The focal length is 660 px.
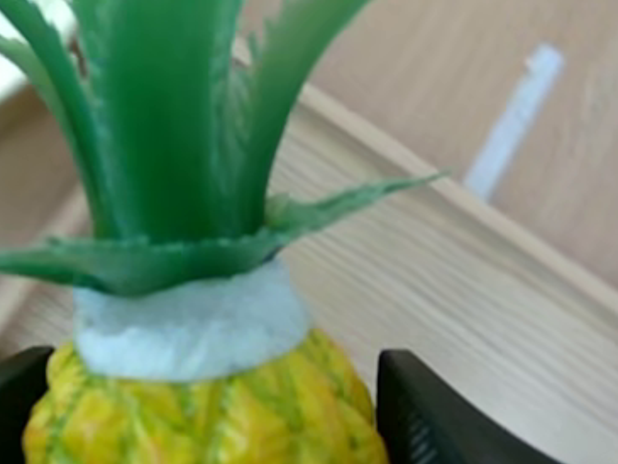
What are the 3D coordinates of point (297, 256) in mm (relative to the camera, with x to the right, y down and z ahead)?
(-5, 10, 264)

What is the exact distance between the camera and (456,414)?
91 millimetres

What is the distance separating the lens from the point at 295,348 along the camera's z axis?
0.095 meters

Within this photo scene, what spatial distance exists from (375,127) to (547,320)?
109mm

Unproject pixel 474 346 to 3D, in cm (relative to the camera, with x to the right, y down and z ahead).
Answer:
(6.7, 4.6, 26.9)

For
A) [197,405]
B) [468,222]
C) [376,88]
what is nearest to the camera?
[197,405]

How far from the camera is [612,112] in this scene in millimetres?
307

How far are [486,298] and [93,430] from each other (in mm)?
213

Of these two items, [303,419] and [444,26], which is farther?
[444,26]

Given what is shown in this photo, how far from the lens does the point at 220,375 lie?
88mm

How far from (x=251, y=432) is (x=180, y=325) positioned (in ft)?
0.055

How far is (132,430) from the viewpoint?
0.084m

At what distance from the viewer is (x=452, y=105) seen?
0.296 meters

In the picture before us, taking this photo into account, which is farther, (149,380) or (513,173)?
(513,173)

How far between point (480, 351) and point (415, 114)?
0.106 meters

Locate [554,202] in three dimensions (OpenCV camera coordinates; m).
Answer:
(0.109, -0.013, 0.294)

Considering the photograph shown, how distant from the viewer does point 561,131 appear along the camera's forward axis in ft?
0.988

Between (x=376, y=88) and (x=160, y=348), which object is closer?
(x=160, y=348)

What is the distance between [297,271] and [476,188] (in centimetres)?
9.0

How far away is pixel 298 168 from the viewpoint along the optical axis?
0.887 feet

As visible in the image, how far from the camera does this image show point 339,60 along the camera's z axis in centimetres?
29.0

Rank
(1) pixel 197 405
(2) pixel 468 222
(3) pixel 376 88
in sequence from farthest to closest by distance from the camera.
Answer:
(3) pixel 376 88 → (2) pixel 468 222 → (1) pixel 197 405

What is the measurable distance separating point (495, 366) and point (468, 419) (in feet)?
0.621
